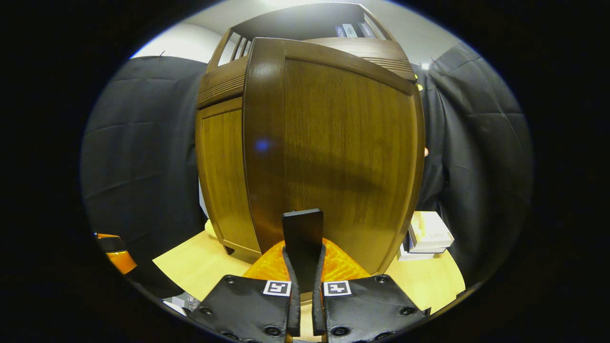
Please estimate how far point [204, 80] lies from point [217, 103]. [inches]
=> approx. 5.9 in
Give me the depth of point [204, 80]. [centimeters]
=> approx. 31.0 cm
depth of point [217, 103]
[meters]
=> approx. 0.311 m
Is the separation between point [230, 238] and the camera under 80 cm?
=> yep
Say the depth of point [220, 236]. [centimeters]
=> approx. 42.8 cm
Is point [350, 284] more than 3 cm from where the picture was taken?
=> yep
